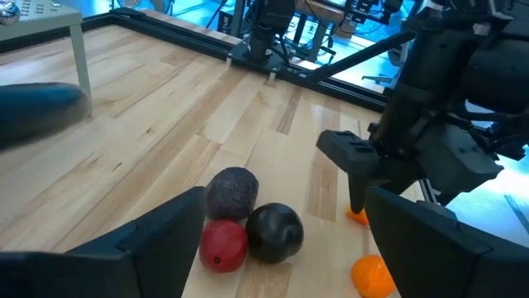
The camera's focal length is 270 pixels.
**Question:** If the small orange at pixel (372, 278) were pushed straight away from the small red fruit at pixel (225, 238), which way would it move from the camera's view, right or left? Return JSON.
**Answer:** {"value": "right"}

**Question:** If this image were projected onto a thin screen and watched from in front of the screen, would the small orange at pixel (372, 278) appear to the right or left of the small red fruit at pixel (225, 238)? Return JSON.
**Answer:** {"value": "right"}

